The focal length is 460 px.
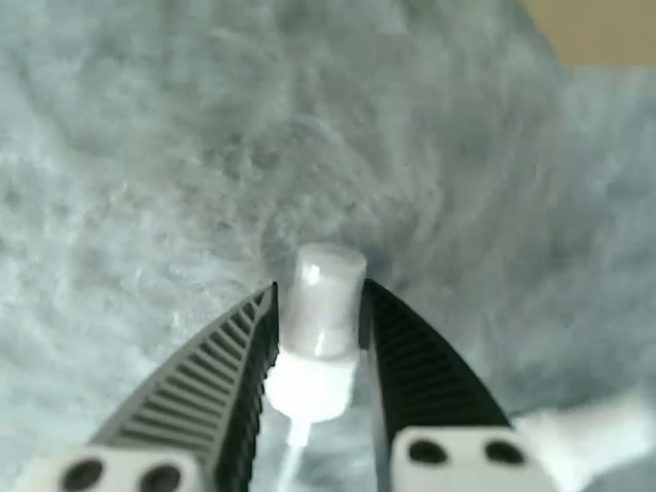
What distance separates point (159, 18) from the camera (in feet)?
0.37

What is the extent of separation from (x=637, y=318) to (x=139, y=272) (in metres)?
0.15

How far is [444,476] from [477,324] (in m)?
0.07

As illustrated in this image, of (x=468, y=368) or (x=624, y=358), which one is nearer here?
(x=468, y=368)

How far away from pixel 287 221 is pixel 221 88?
38 millimetres

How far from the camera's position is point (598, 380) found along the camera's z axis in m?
0.14

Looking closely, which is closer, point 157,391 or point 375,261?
point 157,391

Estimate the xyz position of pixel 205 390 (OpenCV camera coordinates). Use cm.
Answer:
(-2.5, 2.8, 9.3)

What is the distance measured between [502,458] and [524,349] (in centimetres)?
7.0

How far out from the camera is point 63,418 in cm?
15.5

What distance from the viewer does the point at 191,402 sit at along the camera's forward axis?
0.09 meters

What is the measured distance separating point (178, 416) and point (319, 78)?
8.4 cm

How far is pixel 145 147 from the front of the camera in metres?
0.12

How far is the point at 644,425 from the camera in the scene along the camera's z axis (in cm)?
13.5

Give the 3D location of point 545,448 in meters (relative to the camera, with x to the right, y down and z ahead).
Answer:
(0.065, 0.059, 0.138)

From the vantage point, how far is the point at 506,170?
0.12m

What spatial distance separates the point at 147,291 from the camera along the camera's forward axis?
0.14 metres

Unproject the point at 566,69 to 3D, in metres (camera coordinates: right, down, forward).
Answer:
(0.058, -0.044, 0.113)

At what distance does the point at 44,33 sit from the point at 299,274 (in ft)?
0.29

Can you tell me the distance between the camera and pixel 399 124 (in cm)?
11.9

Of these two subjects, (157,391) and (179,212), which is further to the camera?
(179,212)
